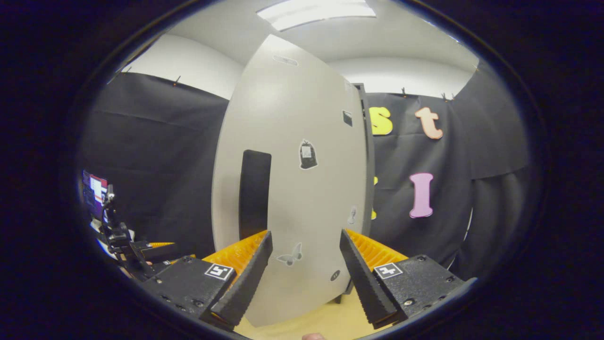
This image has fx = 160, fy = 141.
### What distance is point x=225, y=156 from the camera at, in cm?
15.3 cm.

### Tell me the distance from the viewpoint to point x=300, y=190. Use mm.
228 mm.

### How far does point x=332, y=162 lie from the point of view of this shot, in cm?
28.4 cm.

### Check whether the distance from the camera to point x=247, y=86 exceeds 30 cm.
Nope.

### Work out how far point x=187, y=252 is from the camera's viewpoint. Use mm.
769 mm.

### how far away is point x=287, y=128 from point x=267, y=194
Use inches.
4.4 in.

